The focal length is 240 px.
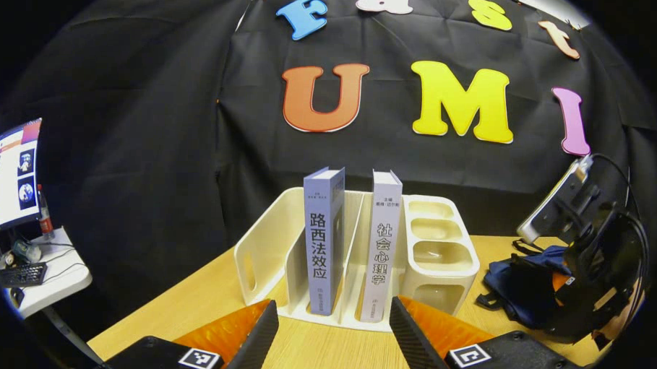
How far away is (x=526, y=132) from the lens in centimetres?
54.6

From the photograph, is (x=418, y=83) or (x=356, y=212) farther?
(x=418, y=83)

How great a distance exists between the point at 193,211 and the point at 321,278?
659mm

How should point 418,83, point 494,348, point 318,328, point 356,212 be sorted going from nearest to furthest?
point 494,348
point 318,328
point 356,212
point 418,83

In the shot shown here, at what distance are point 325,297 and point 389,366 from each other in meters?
0.148

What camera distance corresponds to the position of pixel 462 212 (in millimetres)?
653

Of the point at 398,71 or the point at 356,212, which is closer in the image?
the point at 356,212

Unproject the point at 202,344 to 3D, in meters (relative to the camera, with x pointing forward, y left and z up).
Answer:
(0.068, 0.059, -0.079)

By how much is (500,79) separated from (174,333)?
1.114 m

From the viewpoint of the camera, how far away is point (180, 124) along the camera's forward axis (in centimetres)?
65.5

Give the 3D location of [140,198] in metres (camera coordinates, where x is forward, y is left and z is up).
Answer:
(0.562, 0.605, -0.029)

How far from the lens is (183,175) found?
69.6 cm

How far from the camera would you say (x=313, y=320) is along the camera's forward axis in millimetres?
293

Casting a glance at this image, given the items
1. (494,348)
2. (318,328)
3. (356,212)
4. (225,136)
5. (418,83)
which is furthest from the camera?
(225,136)

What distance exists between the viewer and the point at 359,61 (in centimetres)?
67.9

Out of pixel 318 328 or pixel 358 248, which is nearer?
pixel 318 328

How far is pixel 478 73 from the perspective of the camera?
22.33 inches

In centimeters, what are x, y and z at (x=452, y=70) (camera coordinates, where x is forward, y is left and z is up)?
(59.7, -39.6, 44.1)

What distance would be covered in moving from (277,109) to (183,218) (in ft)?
1.779

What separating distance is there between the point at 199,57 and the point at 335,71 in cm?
51.7

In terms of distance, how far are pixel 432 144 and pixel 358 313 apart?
0.581m

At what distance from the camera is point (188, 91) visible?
651mm

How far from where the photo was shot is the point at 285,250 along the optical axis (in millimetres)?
460
